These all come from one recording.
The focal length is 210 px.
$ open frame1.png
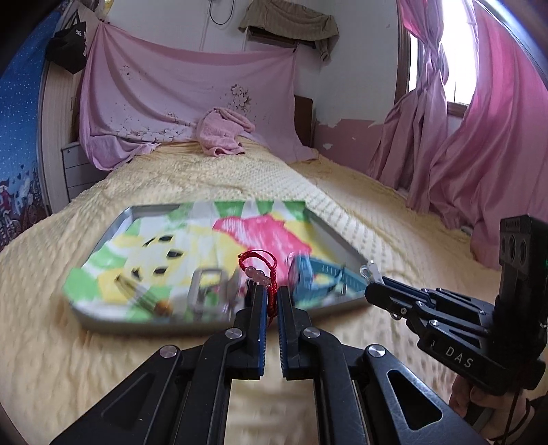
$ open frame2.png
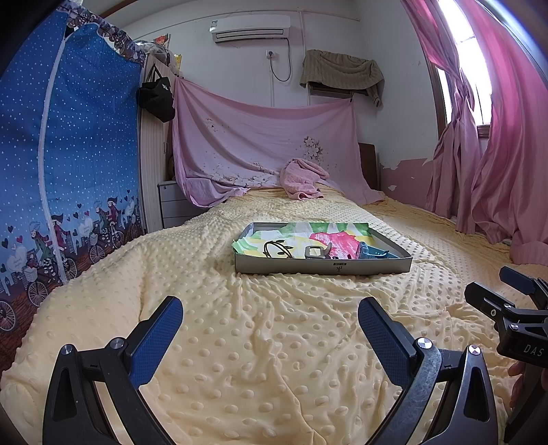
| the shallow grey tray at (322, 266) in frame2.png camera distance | 13.8 inches |
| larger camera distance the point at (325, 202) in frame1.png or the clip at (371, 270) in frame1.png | the point at (325, 202) in frame1.png |
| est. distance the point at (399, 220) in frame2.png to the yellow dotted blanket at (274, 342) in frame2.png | 42.8 inches |
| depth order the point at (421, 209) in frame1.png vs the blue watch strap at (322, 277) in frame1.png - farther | the point at (421, 209) in frame1.png |
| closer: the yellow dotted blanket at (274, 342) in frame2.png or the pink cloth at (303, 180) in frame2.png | the yellow dotted blanket |
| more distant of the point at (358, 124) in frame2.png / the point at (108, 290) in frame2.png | the point at (358, 124) in frame2.png |
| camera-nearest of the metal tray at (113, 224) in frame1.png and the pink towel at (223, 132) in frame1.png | the metal tray |
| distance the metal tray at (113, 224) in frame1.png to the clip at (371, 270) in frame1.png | 13.5 inches |
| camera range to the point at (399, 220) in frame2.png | 39.8 inches |
